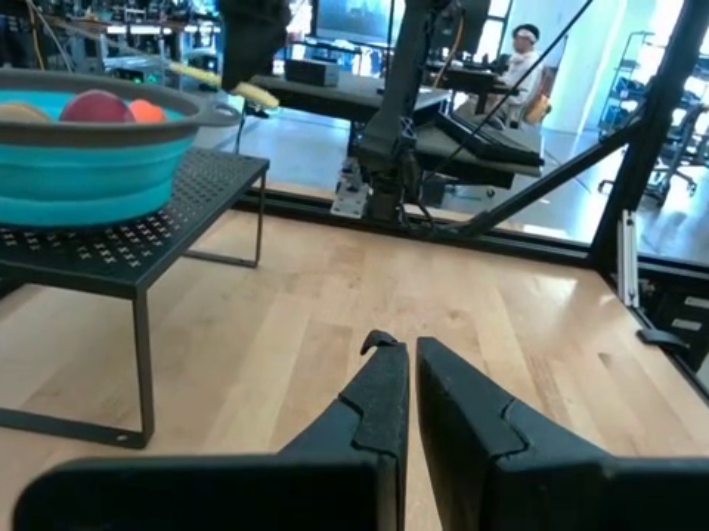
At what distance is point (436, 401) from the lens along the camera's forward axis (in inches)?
3.27

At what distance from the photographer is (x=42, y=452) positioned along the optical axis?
0.320 m

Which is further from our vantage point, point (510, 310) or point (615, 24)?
point (615, 24)

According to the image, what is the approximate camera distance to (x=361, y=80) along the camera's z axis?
55.73 inches

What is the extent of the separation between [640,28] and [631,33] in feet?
0.270

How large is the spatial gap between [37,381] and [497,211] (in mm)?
627

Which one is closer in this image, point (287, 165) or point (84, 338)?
point (84, 338)

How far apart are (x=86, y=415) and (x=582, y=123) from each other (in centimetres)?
496.1

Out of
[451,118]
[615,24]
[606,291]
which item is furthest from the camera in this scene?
[615,24]

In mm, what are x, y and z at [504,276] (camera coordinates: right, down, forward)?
(217, 16, 687)

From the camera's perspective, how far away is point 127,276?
0.282m

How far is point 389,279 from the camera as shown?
62.5 centimetres

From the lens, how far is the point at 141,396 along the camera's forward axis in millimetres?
315

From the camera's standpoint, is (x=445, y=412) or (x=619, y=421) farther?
(x=619, y=421)

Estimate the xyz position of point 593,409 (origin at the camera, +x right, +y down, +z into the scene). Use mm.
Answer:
(226, 136, 444)

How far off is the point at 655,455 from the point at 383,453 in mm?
449

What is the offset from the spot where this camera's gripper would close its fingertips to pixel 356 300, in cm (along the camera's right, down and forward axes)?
(-0.9, 2.1, 45.6)

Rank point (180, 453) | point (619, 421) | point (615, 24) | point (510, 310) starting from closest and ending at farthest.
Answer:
1. point (180, 453)
2. point (619, 421)
3. point (510, 310)
4. point (615, 24)

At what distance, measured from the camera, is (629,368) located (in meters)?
0.516

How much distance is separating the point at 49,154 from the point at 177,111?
0.478 feet

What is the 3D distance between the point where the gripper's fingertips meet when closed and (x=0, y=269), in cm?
27.5

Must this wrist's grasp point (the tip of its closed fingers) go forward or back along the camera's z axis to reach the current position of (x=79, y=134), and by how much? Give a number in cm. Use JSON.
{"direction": "forward", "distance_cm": 15.4}

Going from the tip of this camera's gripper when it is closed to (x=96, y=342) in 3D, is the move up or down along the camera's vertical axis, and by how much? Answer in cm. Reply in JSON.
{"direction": "down", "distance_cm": 4.9}

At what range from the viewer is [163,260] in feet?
1.013

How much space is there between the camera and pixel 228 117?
34.2cm

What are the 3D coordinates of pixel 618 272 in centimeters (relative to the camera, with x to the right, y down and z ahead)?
(40.8, 1.0, 72.6)

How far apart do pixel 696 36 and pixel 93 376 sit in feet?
2.632
